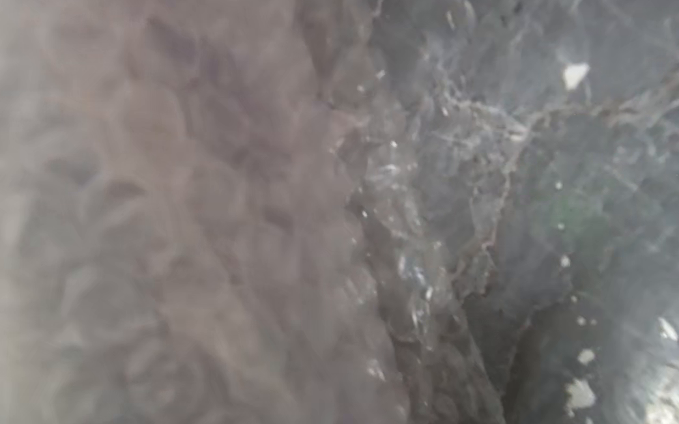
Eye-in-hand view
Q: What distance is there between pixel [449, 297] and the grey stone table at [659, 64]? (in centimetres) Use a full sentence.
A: Pixel [449, 297] and the grey stone table at [659, 64] are 5.4cm apart.
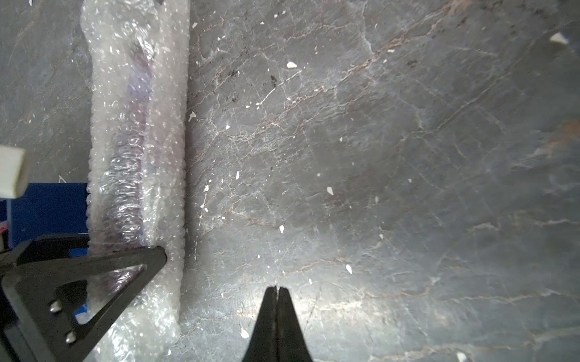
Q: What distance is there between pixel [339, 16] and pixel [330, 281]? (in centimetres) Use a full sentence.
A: Pixel [339, 16] and pixel [330, 281] are 19.5cm apart.
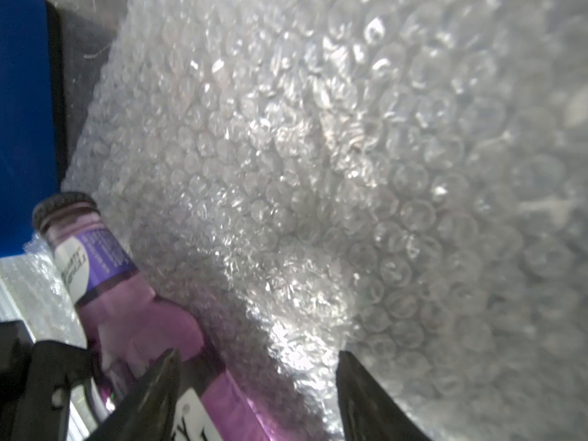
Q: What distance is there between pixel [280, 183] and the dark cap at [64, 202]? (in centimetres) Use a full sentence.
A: Pixel [280, 183] and the dark cap at [64, 202] are 10.5cm apart.
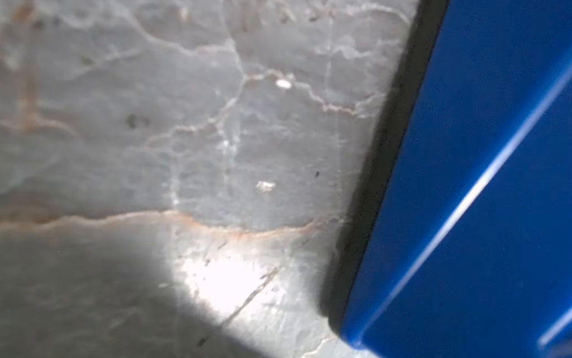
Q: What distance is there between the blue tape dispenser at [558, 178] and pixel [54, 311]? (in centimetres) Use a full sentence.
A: The blue tape dispenser at [558, 178] and pixel [54, 311] are 8.4cm apart.
